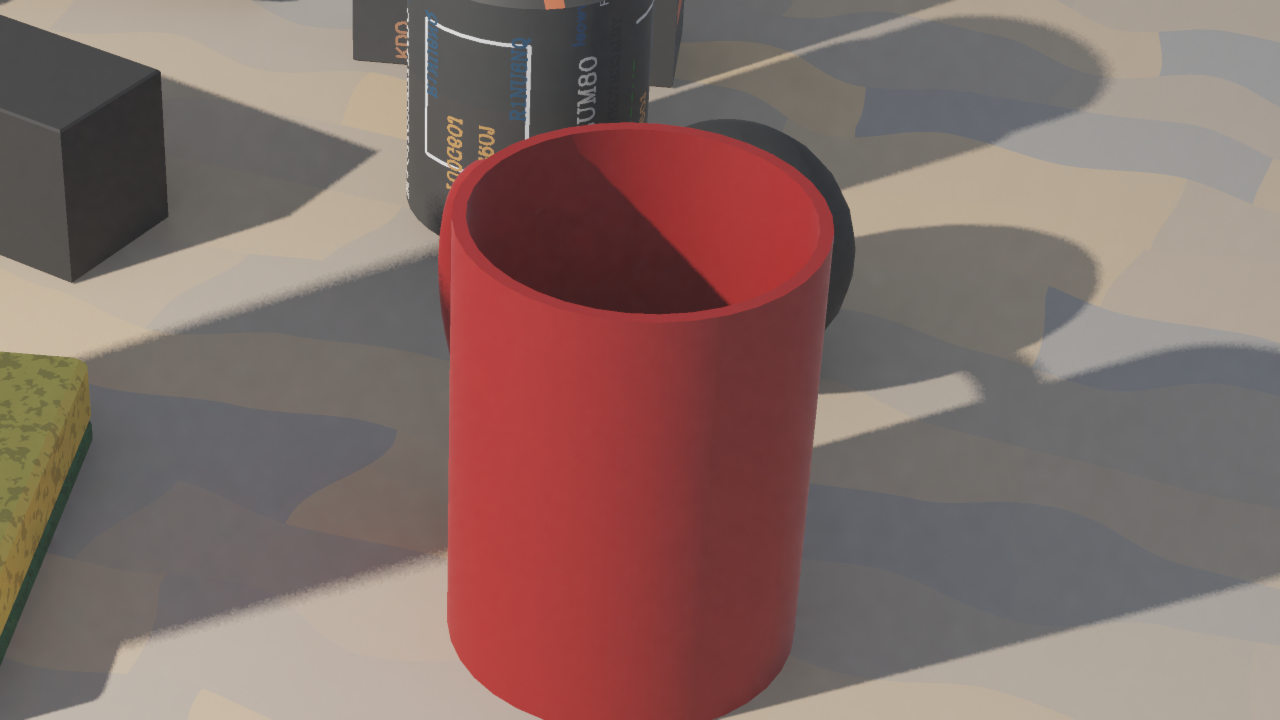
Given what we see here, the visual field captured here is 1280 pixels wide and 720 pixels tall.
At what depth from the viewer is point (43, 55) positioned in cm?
77.9

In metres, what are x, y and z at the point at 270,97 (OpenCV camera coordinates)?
(-0.111, -0.079, 0.863)

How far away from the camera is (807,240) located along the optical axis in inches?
24.42

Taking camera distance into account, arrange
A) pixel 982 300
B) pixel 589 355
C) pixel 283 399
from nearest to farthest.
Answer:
1. pixel 589 355
2. pixel 283 399
3. pixel 982 300

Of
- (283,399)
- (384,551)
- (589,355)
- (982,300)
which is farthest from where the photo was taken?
(982,300)

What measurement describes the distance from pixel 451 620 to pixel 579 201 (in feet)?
0.33

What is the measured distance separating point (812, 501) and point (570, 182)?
116 mm

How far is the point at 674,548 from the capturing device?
1.987 ft

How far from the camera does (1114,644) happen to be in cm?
66.7

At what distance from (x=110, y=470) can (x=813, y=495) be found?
0.569 feet

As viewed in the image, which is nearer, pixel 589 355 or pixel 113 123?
pixel 589 355

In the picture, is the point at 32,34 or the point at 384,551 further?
the point at 32,34

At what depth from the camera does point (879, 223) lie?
2.686 feet

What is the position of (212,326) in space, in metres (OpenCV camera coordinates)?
(-0.113, -0.009, 0.759)

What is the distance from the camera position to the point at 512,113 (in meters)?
0.76

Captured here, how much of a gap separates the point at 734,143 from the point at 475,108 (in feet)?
0.47

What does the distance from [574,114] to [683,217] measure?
4.81 inches

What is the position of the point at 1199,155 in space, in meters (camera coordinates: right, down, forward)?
(0.168, -0.061, 0.860)

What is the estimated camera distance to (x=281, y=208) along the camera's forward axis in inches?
31.90

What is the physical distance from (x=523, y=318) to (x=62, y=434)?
0.15 m

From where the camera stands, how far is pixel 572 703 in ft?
2.07

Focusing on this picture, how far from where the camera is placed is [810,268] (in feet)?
1.94

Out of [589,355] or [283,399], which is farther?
[283,399]
